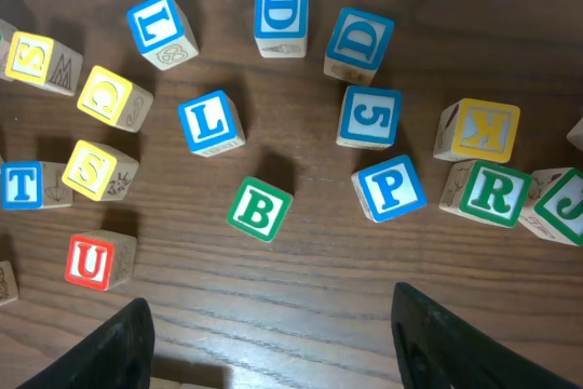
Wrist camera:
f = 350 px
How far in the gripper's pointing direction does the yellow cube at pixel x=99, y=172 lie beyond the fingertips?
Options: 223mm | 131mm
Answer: 131mm
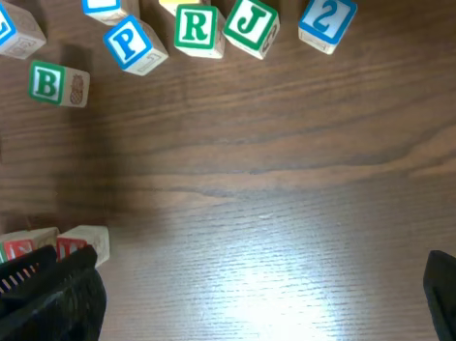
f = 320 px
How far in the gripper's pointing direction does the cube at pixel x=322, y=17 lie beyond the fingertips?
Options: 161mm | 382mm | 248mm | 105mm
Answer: 161mm
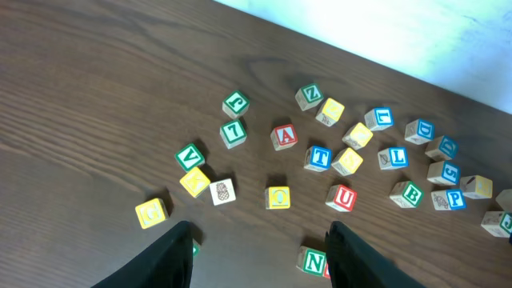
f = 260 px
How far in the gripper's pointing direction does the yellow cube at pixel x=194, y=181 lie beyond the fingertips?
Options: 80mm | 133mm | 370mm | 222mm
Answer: 222mm
